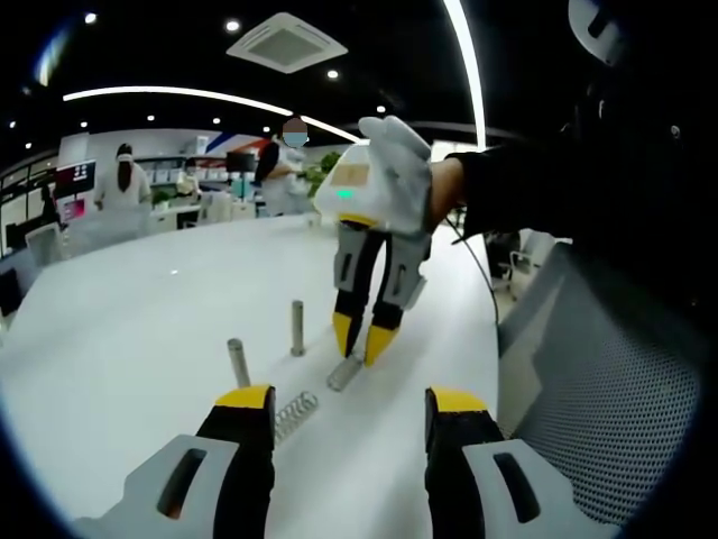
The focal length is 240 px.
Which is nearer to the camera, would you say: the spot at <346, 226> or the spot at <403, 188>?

The spot at <403, 188>.

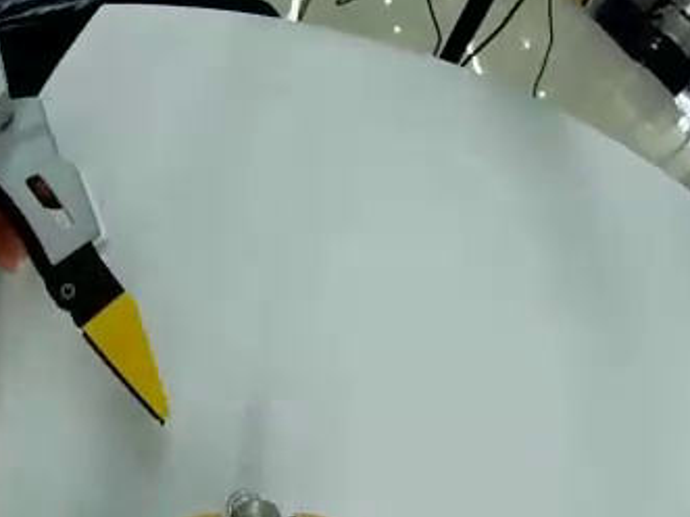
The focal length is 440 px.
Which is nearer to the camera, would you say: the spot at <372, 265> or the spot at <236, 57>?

The spot at <372, 265>.

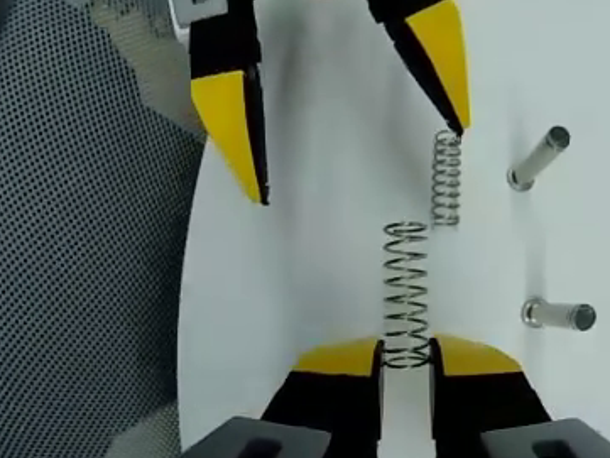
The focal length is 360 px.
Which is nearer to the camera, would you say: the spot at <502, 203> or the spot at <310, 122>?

The spot at <502, 203>.

